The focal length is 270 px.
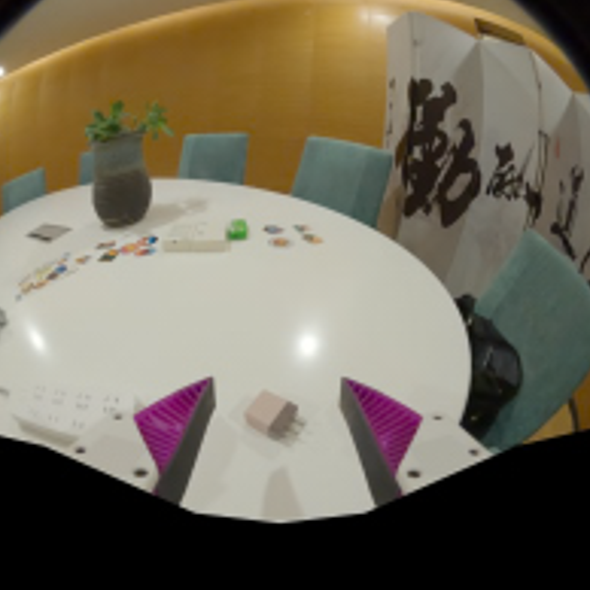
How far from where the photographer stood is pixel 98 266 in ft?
1.589

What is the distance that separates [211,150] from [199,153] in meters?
0.094

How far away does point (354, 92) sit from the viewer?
178.8 centimetres

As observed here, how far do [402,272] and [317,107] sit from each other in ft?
7.157

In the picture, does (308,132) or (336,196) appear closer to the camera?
(336,196)

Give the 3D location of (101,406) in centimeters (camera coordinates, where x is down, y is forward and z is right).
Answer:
(12.8, 21.6, -21.1)

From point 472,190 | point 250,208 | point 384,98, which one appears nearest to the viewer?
point 250,208

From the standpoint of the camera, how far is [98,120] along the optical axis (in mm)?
431

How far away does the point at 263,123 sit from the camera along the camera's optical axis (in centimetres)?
222.5

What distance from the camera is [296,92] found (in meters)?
1.953

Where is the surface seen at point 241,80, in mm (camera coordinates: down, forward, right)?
(-2131, 1965, -499)

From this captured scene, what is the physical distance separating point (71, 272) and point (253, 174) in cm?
243.1

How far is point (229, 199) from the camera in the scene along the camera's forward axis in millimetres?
895

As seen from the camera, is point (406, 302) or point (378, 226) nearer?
point (406, 302)

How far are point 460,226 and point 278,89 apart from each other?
2.040 meters

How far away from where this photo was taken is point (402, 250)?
0.661 m

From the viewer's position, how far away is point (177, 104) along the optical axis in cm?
209.4

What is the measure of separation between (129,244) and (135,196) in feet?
0.544

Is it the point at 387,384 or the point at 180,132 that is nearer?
the point at 387,384

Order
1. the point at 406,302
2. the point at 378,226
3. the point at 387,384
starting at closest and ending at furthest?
the point at 387,384 → the point at 406,302 → the point at 378,226

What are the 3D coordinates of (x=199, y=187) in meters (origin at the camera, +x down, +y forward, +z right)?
(-0.463, 1.028, -0.409)

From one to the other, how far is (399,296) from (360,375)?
221 mm

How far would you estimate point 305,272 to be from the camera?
1.746 feet
